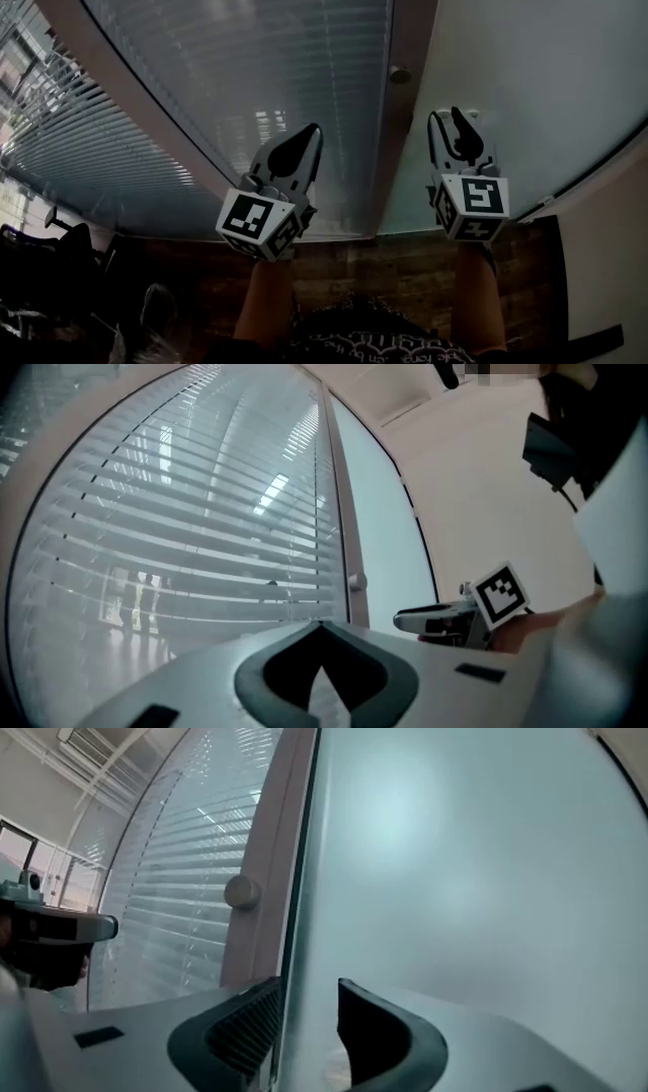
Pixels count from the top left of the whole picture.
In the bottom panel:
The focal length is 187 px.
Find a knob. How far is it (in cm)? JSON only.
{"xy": [241, 891], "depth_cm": 16.3}
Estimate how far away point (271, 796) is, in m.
0.197
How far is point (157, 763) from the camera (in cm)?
39.3
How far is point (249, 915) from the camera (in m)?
0.160
